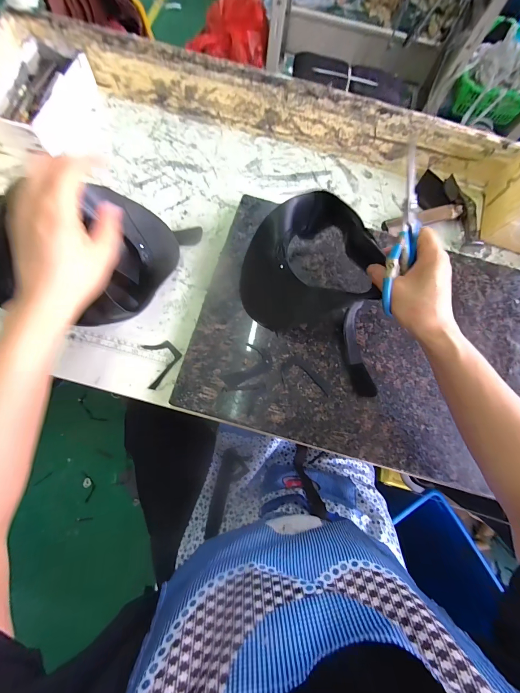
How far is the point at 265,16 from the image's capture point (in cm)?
139.4

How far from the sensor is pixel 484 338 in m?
0.440

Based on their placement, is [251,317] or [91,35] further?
[91,35]

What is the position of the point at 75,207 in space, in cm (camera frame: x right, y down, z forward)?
(-15.3, -11.5, 23.7)

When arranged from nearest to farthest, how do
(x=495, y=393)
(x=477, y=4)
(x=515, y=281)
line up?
(x=495, y=393) < (x=515, y=281) < (x=477, y=4)

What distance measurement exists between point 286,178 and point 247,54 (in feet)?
5.105

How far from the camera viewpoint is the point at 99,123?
20.82 inches

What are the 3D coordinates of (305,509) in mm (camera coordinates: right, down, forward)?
(69, 249, 433)

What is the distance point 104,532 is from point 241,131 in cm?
131.2

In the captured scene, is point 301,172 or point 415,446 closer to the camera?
point 415,446

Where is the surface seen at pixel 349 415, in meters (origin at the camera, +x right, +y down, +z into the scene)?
(0.120, 0.093, 0.387)

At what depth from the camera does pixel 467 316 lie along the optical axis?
0.447m

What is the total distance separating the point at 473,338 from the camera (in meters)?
0.442

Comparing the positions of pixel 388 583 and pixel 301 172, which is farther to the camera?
pixel 301 172

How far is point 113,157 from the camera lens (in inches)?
20.18

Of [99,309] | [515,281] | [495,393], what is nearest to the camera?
[495,393]

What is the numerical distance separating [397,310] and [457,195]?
0.367 meters

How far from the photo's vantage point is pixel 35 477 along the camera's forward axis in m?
1.050

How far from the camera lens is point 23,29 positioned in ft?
1.656

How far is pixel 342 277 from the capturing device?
1.478 feet

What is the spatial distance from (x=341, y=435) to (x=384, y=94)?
4.455 feet

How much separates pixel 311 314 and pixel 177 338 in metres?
0.201

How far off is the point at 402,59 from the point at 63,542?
271.1 centimetres
